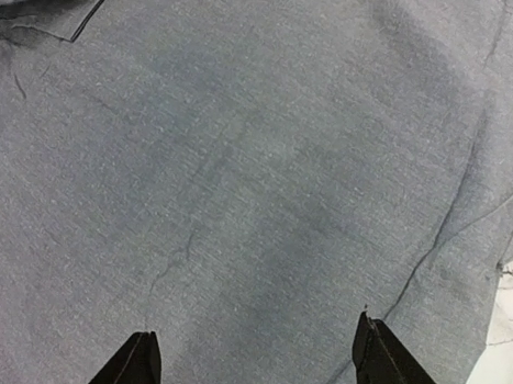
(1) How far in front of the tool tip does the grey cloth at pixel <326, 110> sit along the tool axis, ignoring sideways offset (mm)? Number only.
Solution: 131
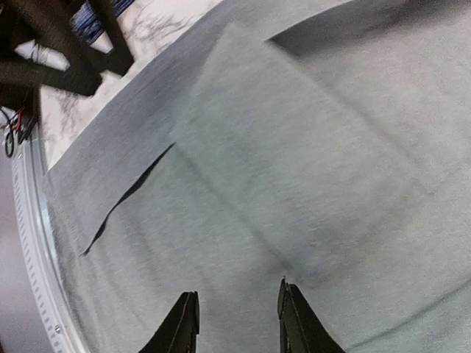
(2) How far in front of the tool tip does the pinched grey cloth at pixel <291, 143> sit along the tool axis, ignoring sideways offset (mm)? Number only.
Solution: 68
